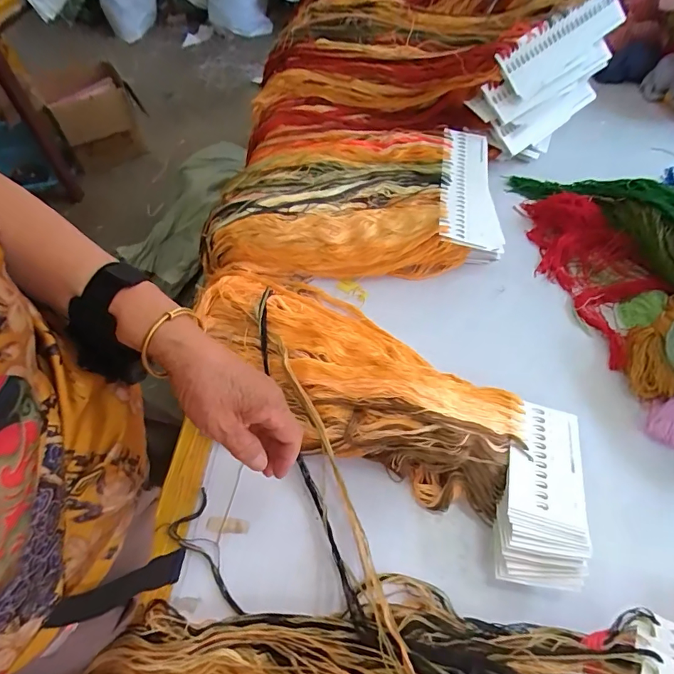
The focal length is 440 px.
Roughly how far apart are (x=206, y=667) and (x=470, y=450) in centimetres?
31.7

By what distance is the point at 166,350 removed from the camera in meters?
0.306

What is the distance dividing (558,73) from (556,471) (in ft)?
2.224

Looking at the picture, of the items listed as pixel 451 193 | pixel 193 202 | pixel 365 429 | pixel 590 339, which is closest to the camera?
pixel 365 429

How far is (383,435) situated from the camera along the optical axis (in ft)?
1.574

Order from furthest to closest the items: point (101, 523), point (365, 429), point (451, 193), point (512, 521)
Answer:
point (451, 193), point (365, 429), point (512, 521), point (101, 523)

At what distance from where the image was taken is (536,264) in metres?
0.678

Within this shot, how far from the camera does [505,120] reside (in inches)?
30.19

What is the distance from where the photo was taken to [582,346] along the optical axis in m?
0.618

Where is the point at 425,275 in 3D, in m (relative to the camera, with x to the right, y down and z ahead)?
(0.139, -0.098, 0.684)

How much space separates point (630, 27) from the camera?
972 millimetres

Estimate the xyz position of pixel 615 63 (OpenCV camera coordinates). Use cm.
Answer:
(61.1, -59.9, 95.0)

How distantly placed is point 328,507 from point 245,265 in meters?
0.373

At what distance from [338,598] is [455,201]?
0.560 meters

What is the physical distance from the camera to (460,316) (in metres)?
0.671

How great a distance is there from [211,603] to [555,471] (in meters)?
0.381

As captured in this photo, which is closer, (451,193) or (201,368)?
(201,368)

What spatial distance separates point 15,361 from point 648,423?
64.1 cm

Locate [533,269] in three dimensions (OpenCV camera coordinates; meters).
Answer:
(0.304, -0.105, 0.674)

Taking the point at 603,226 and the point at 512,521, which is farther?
the point at 603,226

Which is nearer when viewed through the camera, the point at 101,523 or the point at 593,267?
the point at 101,523

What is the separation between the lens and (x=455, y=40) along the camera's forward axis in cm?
77.8

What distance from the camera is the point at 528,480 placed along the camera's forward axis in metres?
0.452
